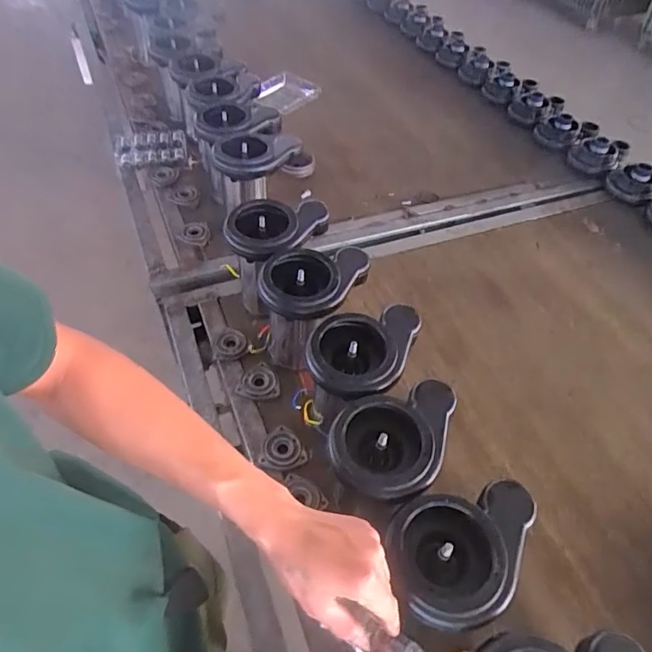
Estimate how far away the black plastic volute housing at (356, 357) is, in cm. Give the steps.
Endpoints: (306, 346), (411, 345)
Physical span ≈ 14.0 cm
Span in pixels = sqrt((411 - 306)^2 + (346 - 345)^2) = 105 px
Focal length ≈ 500 px
Depth = focal length * physical span / span in pixels = 500 * 14.0 / 105 = 66.7 cm
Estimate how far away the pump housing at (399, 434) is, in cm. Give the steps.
Endpoints: (326, 439), (447, 439)
Physical span ≈ 14.0 cm
Span in pixels = 447 - 326 = 121 px
Depth = focal length * physical span / span in pixels = 500 * 14.0 / 121 = 57.9 cm
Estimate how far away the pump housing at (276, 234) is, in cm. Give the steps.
Endpoints: (230, 248), (324, 204)
Physical span ≈ 16.4 cm
Span in pixels = sqrt((324 - 230)^2 + (248 - 204)^2) = 104 px
Depth = focal length * physical span / span in pixels = 500 * 16.4 / 104 = 78.8 cm
